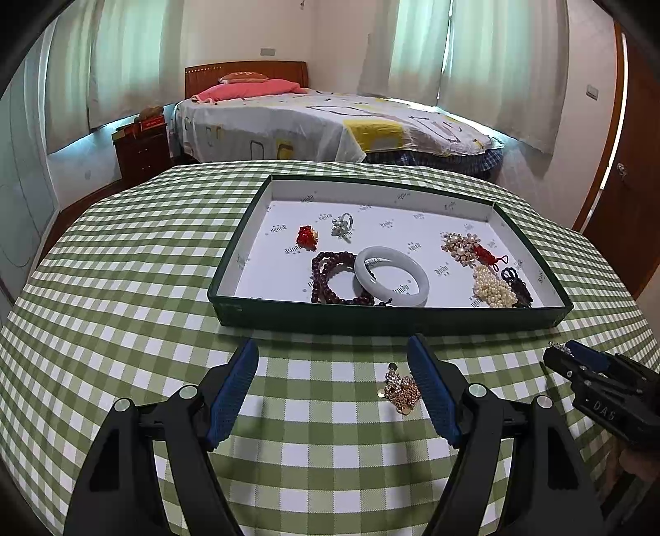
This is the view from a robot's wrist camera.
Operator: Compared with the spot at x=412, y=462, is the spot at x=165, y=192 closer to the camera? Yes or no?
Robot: no
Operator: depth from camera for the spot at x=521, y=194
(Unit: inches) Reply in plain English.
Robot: 52.3 inches.
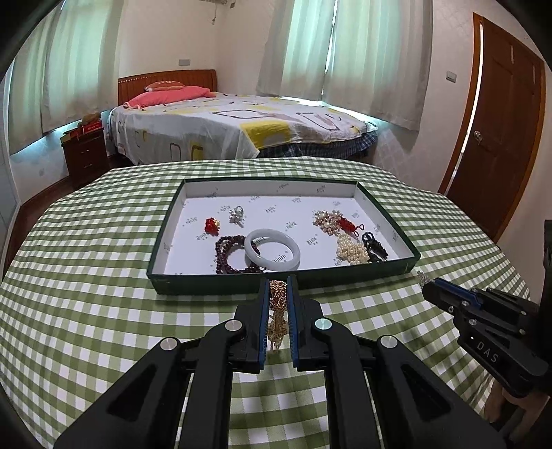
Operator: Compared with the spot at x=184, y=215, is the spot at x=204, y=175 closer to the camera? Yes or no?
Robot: no
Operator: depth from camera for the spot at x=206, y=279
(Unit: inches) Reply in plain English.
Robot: 7.3 inches.
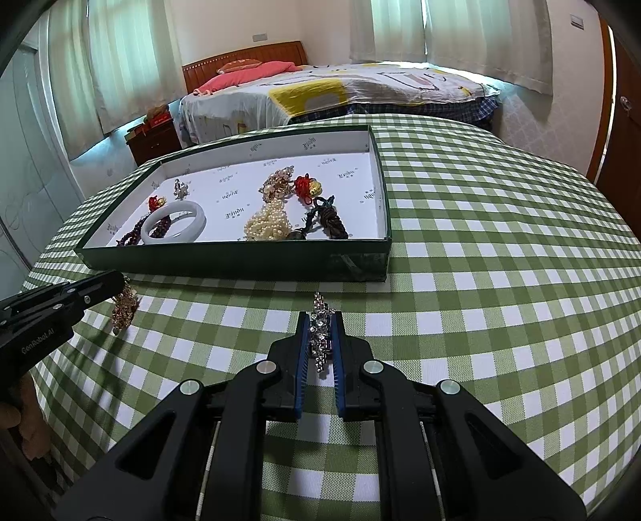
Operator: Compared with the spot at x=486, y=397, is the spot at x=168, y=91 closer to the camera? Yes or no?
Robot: no
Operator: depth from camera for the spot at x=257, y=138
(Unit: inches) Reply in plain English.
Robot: 11.4 inches.
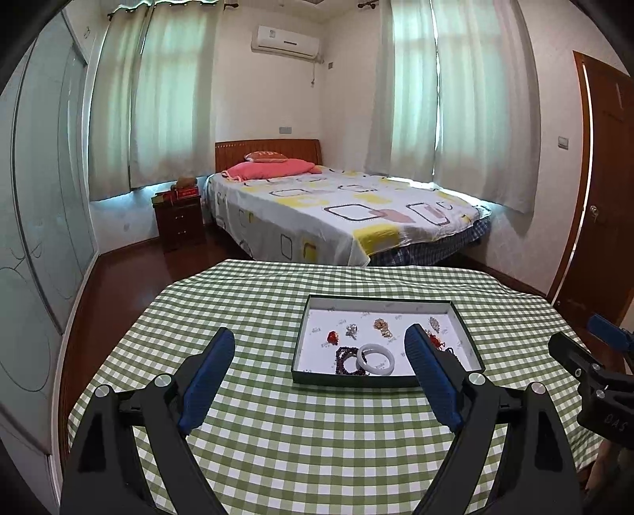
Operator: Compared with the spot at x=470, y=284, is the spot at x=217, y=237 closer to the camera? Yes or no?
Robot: no
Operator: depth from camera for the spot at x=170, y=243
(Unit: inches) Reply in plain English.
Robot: 75.9 inches.
